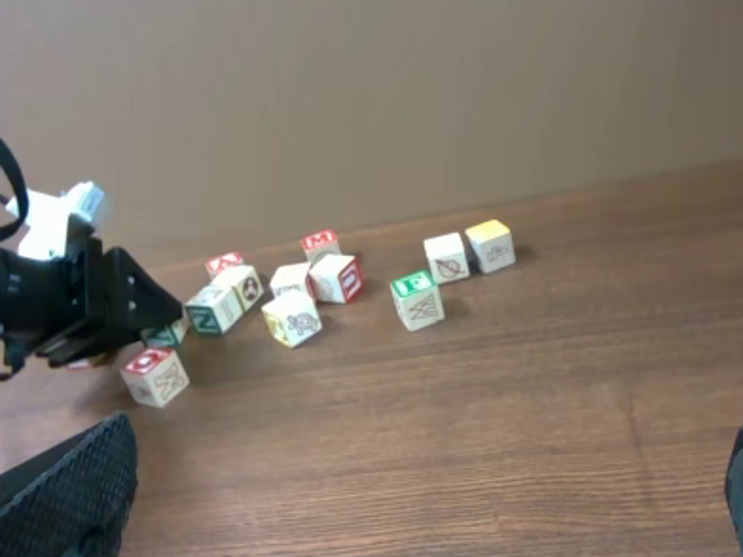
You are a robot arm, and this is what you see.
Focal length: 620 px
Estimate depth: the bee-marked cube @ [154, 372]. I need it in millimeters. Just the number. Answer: 432
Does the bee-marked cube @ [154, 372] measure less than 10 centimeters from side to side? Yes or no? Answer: yes
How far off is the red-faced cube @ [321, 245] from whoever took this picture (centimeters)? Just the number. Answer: 56.1
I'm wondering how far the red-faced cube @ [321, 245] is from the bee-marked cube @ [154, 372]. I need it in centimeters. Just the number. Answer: 18.2
